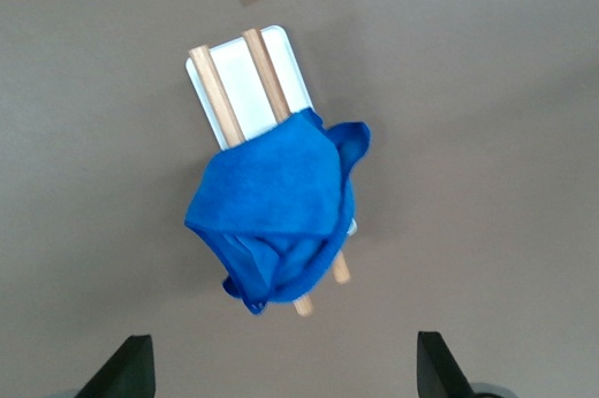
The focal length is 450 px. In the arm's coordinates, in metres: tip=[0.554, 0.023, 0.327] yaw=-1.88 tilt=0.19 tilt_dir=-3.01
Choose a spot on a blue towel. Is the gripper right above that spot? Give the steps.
Blue towel: at (272, 207)
Going straight down, the gripper lands at: (281, 187)
Offset right in the image ≈ -0.008 m
Offset up in the image ≈ -0.015 m
Image right, in the arm's axes = (cos(yaw), sin(yaw)) = (cos(-1.88), sin(-1.88)) = (-0.304, -0.953)
Image up, in the arm's axes = (-sin(yaw), cos(yaw)) = (0.953, -0.304)
Move = offset right × image right + offset up × image up = -0.008 × (-0.304, -0.953) + (-0.015) × (0.953, -0.304) = (-0.012, 0.012) m
Target = tip + move = (0.554, 0.023) + (-0.012, 0.012) = (0.542, 0.035) m
Length of the move = √((-0.012)² + 0.012²) = 0.017 m
Lined up (within 0.02 m)? 0.017 < 0.02, so yes
